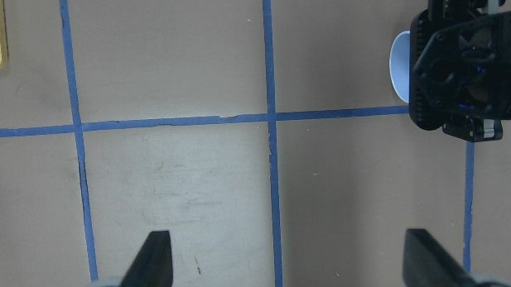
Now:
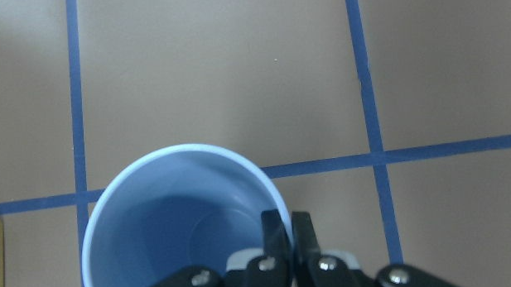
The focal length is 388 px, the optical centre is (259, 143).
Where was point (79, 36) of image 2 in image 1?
out of view
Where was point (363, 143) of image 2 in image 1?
out of view
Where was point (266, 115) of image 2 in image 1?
out of view
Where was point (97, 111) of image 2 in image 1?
out of view
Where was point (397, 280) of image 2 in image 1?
on the gripper
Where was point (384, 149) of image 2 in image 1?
out of view
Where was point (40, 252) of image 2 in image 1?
out of view
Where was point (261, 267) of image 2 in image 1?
on the gripper
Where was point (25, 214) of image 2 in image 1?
out of view
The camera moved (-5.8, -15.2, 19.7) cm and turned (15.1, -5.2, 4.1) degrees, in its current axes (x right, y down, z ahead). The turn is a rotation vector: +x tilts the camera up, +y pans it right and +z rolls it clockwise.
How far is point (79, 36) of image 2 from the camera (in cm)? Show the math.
Same point in image 1: out of view, so can't triangulate
Estimated depth ≈ 32.6 cm
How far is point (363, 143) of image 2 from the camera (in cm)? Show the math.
Same point in image 1: out of view, so can't triangulate
Estimated depth ≈ 29.1 cm
